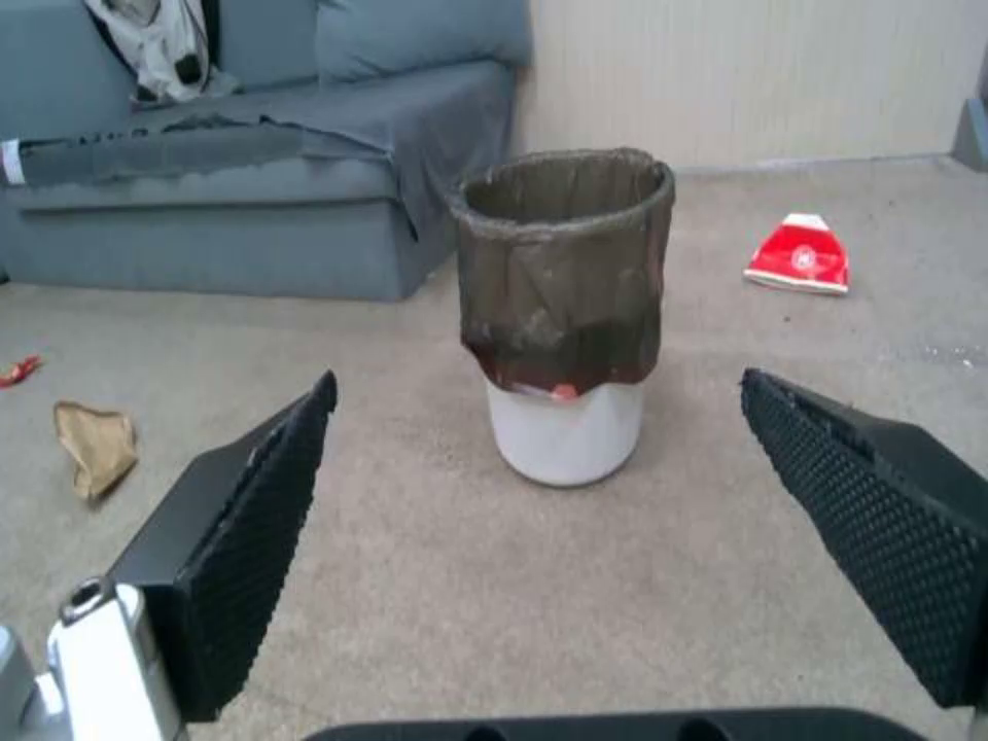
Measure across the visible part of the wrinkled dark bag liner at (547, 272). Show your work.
Actual size ~ 19.9 cm
Opposite edges: (459, 275), (661, 270)
Apparent size = sqrt((661 - 459)**2 + (275 - 270)**2) = 202 px
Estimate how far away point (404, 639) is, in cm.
46.0
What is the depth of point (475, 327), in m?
0.485
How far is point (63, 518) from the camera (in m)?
0.670
